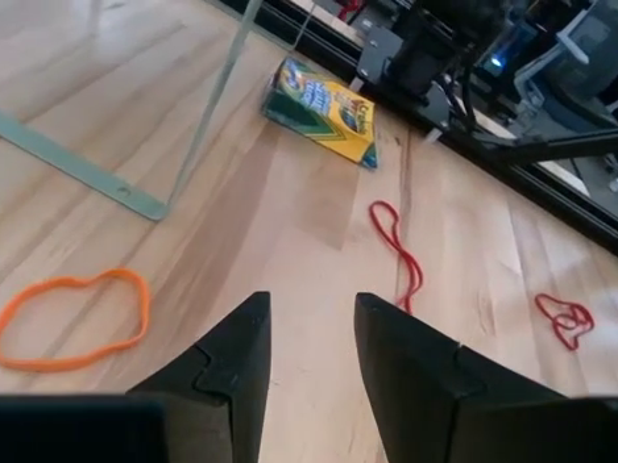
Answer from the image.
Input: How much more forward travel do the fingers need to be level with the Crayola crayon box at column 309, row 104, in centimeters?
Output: 29.2 centimetres
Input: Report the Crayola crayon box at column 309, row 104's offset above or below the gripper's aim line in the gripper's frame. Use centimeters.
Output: 4.0 centimetres up
